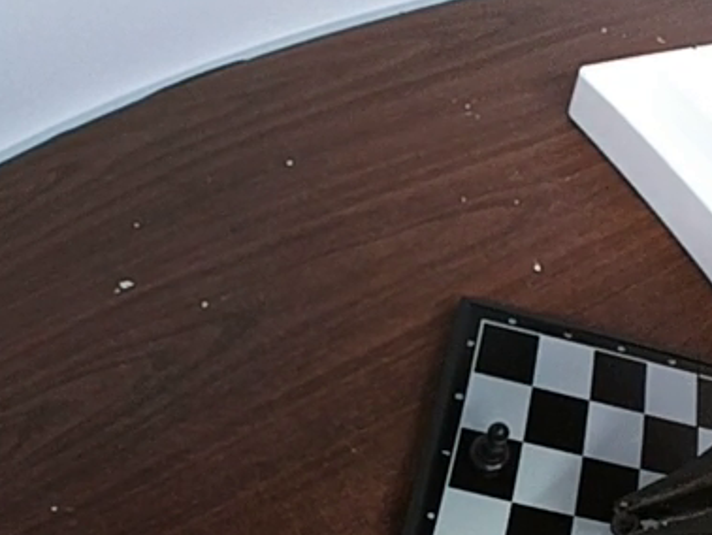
Estimate depth: the spot at pixel (539, 477).
11.2 inches.

Estimate depth: the spot at pixel (289, 413).
12.7 inches.

Estimate depth: the spot at pixel (121, 81).
19.4 inches.

